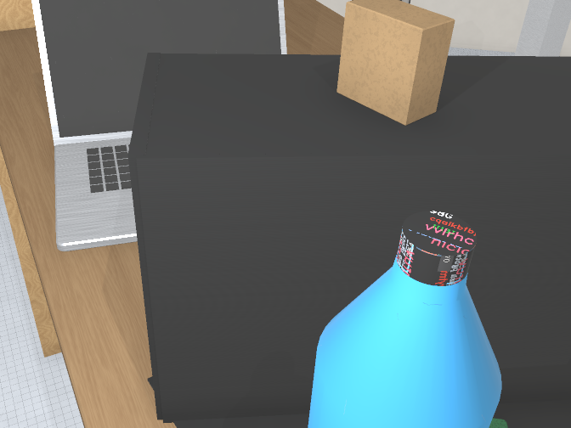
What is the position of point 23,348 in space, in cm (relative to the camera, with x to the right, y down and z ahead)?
(-74.4, 38.2, 179.0)

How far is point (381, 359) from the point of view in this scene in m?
0.27

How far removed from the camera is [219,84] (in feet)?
1.57

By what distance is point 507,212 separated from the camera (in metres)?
0.44

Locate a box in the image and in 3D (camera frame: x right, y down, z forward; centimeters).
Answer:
[393, 58], at (7.3, -10.5, 42.5)

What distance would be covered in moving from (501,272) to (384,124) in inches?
5.76

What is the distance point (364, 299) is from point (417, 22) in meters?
0.21

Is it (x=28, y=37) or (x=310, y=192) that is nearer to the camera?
(x=310, y=192)

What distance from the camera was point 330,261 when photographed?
1.486ft

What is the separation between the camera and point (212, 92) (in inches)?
18.40

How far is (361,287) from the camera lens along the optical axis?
0.47 m

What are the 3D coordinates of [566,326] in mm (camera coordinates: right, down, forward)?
(231, 93, 521)

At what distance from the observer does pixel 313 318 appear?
485 mm

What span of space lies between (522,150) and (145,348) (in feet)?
1.27

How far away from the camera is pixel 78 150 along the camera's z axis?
34.47 inches

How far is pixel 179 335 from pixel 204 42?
0.55 metres

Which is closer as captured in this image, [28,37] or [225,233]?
[225,233]

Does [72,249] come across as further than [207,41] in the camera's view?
No
